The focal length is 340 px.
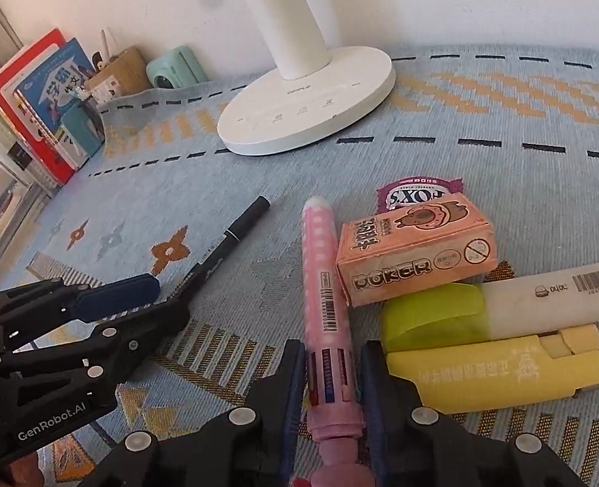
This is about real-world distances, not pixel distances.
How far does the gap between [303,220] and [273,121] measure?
11.2 cm

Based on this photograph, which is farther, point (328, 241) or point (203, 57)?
point (203, 57)

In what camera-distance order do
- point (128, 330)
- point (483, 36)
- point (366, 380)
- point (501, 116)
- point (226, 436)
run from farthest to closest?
1. point (483, 36)
2. point (501, 116)
3. point (128, 330)
4. point (366, 380)
5. point (226, 436)

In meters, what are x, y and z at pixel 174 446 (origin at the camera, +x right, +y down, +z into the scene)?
(-0.032, 0.049, 0.070)

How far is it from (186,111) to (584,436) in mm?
485

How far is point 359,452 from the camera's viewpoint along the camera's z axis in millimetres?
95

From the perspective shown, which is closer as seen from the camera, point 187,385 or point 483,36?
point 187,385

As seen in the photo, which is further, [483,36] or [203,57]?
[203,57]

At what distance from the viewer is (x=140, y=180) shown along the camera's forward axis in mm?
333

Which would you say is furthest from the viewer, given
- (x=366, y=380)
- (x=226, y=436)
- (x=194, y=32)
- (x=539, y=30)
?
(x=194, y=32)

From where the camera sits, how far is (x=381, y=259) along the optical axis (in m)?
0.110

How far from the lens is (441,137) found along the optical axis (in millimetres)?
185

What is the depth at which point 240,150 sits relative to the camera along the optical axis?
0.818 feet

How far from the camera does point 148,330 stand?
0.154 meters

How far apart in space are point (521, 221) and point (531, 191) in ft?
0.070

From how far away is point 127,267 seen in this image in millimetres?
239

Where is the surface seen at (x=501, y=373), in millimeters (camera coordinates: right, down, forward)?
(64, 41, 90)

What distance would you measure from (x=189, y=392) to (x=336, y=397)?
0.083 metres

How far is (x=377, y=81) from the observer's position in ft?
0.733

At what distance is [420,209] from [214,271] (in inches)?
4.70

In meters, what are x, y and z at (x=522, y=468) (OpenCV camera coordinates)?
(0.046, 0.048, 0.049)

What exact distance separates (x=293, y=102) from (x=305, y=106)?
0.060 feet

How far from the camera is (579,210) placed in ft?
0.393
